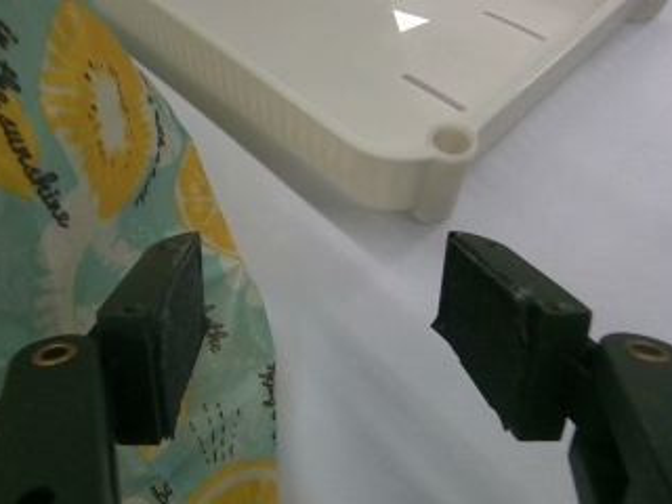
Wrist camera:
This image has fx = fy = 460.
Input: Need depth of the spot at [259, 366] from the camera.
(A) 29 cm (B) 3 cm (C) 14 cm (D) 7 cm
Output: (C) 14 cm
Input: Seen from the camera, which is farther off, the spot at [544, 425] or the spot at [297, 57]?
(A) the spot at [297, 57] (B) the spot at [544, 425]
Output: (A) the spot at [297, 57]
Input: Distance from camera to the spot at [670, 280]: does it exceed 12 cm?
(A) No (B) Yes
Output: (B) Yes
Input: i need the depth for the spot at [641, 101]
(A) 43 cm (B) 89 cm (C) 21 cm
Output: (C) 21 cm
